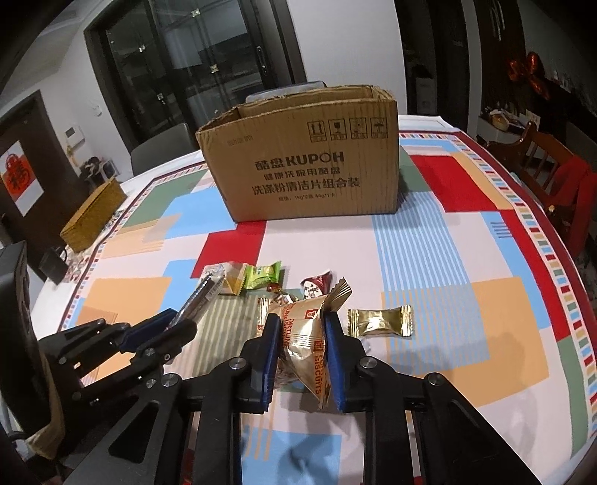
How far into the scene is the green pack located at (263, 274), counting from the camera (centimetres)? 24.6
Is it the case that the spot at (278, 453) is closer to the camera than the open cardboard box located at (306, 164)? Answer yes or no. yes
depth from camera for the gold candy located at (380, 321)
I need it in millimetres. 192
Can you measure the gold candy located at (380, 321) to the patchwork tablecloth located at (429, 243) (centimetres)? 12.0
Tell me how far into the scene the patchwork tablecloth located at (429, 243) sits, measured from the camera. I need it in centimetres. 24.3
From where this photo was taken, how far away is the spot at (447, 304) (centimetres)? 18.9
